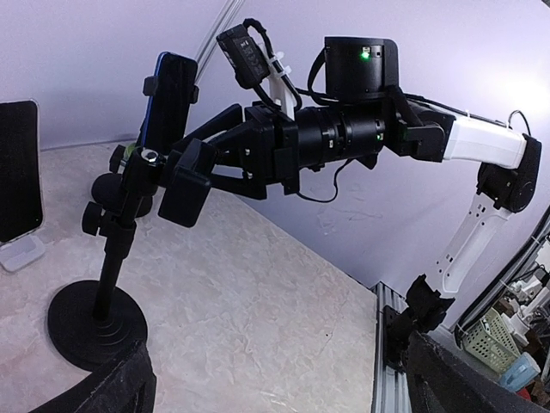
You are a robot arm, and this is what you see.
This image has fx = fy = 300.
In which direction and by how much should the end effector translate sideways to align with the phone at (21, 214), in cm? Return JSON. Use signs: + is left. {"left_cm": 28.0}
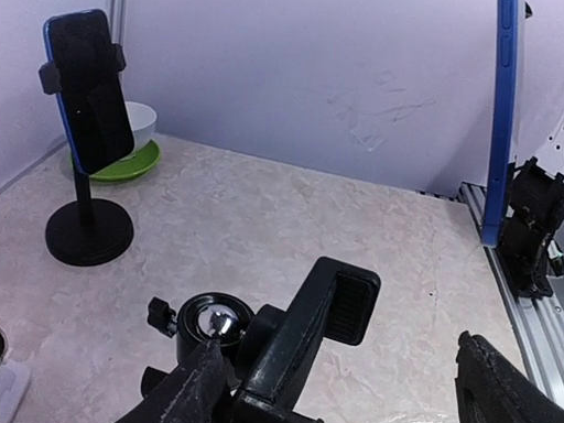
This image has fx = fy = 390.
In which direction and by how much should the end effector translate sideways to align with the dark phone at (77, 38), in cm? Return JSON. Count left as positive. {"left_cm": 23.0}
